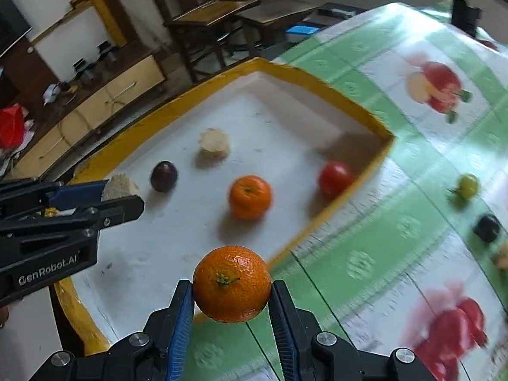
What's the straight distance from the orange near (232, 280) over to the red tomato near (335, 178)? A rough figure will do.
Somewhere around 13cm.

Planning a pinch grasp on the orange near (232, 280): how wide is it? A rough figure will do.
Around 3cm, I'd say.

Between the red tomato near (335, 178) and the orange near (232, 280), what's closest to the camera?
Closer: the orange

